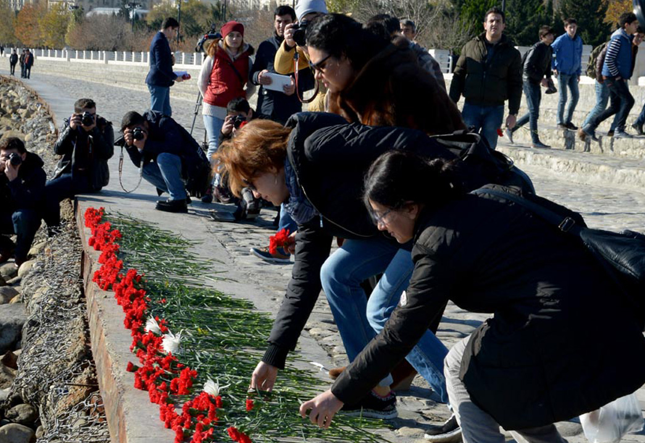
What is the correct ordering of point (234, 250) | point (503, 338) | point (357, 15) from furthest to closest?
point (357, 15), point (234, 250), point (503, 338)

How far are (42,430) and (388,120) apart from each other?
2955 mm

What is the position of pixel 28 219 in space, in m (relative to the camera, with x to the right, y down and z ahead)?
(-2.87, -0.02, 9.02)

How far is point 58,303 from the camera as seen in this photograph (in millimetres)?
6868

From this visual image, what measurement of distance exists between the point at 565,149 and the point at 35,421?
1141 cm

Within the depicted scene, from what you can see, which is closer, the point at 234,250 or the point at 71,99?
the point at 234,250

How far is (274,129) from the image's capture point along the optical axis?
3.77m

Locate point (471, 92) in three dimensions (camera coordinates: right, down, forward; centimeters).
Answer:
(156, -135, 977)

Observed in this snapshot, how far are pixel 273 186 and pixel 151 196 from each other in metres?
6.58

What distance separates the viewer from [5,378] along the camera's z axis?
6.74m

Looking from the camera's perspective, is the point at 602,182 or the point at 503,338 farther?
the point at 602,182

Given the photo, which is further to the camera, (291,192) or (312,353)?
(312,353)

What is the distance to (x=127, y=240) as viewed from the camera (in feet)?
23.8

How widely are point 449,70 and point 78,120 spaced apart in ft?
69.0

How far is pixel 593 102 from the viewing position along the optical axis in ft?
58.9

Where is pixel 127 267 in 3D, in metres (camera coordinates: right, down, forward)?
(-1.33, 0.31, 6.35)

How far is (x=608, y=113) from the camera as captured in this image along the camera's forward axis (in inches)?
548

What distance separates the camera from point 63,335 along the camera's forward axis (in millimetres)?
6287

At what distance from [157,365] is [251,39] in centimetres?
6826

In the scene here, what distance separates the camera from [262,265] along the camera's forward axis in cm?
734

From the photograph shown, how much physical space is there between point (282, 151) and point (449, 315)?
8.68ft

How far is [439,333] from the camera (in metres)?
5.54

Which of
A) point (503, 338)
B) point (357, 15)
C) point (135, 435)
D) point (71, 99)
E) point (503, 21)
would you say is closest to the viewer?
point (503, 338)
